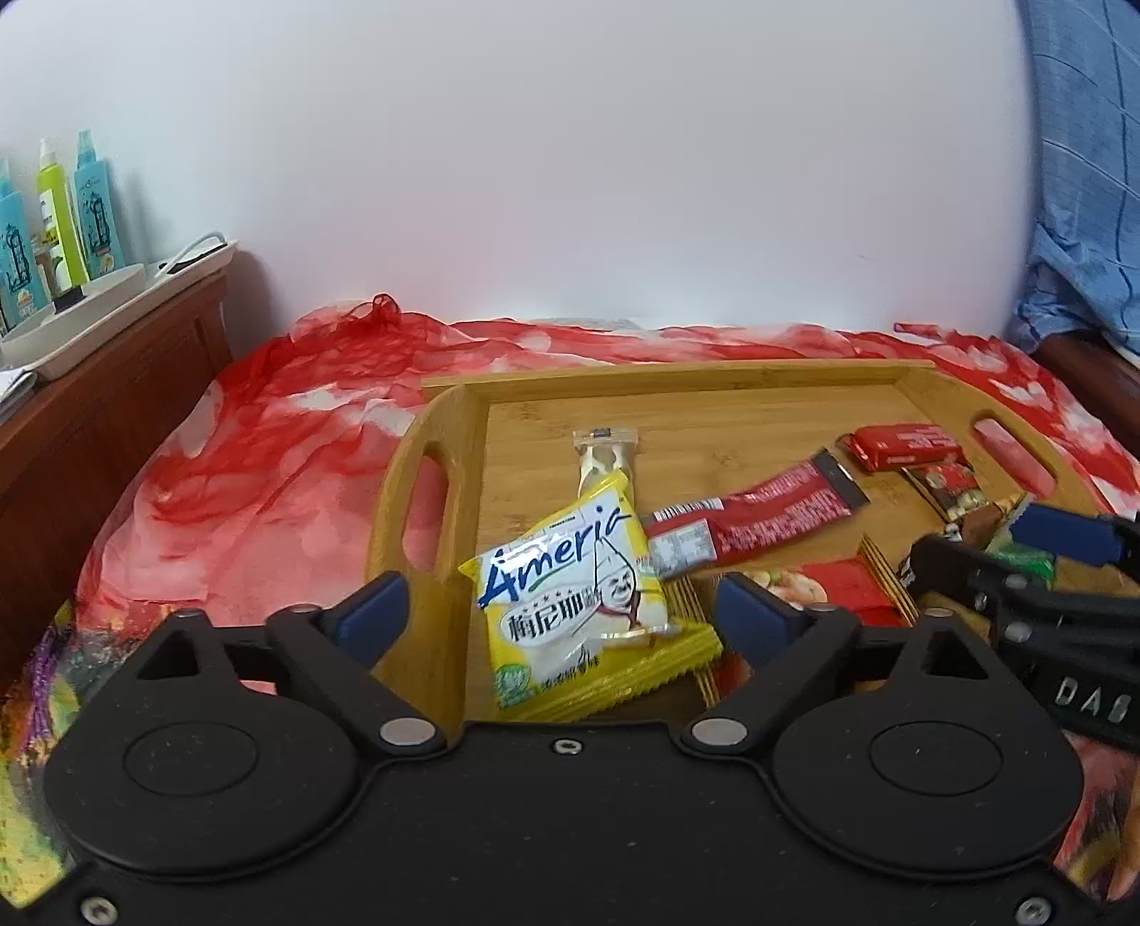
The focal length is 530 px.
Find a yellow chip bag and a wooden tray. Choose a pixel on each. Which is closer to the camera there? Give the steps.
Yellow chip bag: pixel (571, 599), depth ≈ 17.6 cm
Wooden tray: pixel (718, 429), depth ≈ 30.3 cm
Comparison: 17.6 < 30.3
Closer: yellow chip bag
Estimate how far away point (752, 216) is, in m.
0.485
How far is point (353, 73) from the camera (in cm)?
39.8
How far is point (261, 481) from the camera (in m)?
0.300
